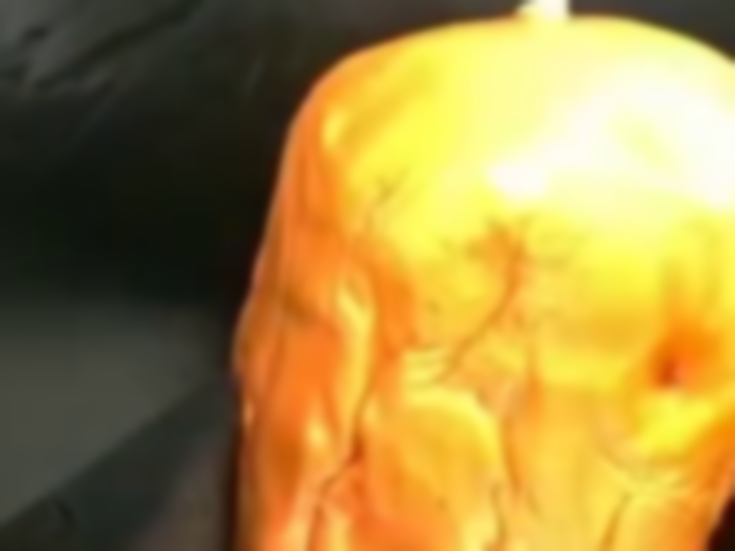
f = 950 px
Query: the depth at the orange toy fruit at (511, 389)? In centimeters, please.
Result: 7.8
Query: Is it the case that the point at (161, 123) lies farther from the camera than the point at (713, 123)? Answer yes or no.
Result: yes
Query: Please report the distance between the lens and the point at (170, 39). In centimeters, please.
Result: 11.7
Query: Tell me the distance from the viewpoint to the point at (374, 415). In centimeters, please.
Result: 8.0
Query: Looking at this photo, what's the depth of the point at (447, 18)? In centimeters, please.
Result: 11.9
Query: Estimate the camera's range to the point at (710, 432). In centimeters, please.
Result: 8.1
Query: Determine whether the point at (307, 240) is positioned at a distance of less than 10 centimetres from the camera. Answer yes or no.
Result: yes
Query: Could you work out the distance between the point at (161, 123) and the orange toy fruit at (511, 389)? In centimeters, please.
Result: 6.3
